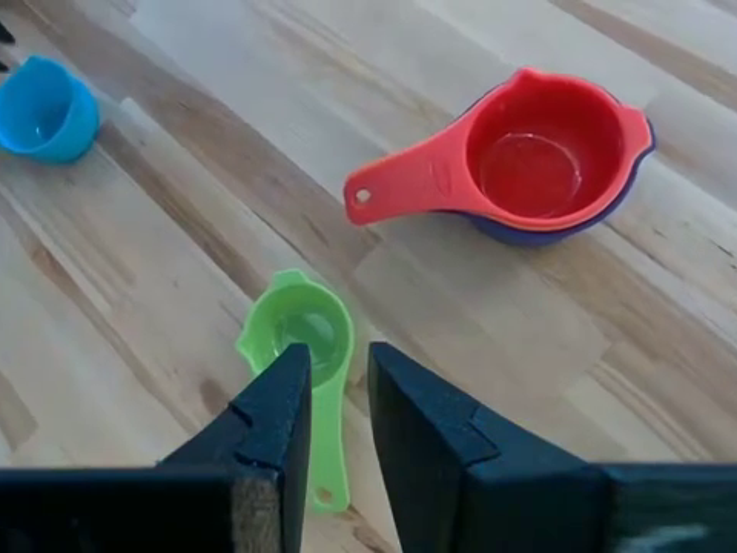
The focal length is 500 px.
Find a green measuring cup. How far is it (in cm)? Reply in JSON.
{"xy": [298, 314], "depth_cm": 31.4}
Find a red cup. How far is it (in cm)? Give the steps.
Position in the image: (527, 166)
Edges: (495, 220), (501, 85)
Apparent span = √((501 - 495)² + (220 - 85)²) = 135 px
Actual span ≈ 7.1 cm
Depth = focal length · actual span / apparent span = 500 · 7.1 / 135 = 26.3 cm
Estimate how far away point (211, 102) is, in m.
0.371
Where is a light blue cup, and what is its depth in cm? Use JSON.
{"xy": [36, 117], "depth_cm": 39.1}
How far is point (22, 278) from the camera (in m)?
0.398
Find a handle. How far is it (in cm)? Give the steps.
Position in the image: (329, 500)
Edges: (324, 383), (329, 512)
Apparent span = √((329 - 324)² + (512 - 383)²) = 129 px
Actual span ≈ 7.6 cm
Depth = focal length · actual span / apparent span = 500 · 7.6 / 129 = 29.5 cm
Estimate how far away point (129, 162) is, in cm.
38.5
